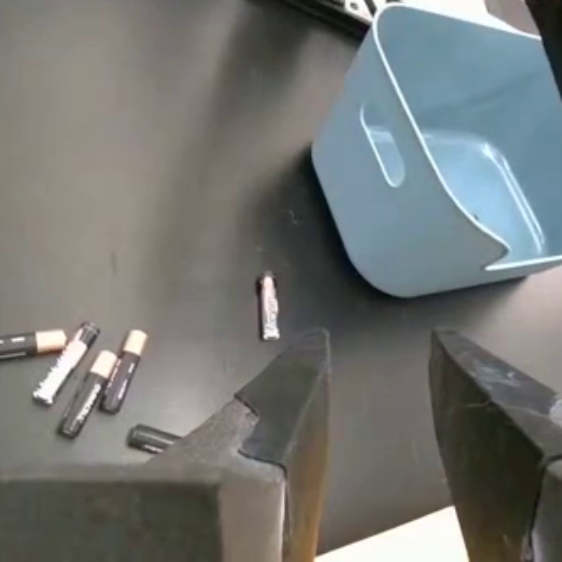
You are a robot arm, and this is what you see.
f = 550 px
Could you work out how far sideways the hand must move to line up with the black-and-copper battery located at [21, 344]?
A: left: 0.156 metres
B: right: 0.156 metres
Answer: A
To grab the black copper-tipped battery located at [134, 344], do I steer left or right?
A: left
B: right
Answer: A
how far forward along the gripper's axis is the black copper-tipped battery located at [134, 344] relative to the finger tips
A: 0.158 metres
B: 0.037 metres
C: 0.077 metres
Answer: A
How far must I push the gripper forward so the fingertips line up with the black-and-copper battery located at [21, 344]?
A: 0.073 metres
B: 0.135 metres
Answer: B
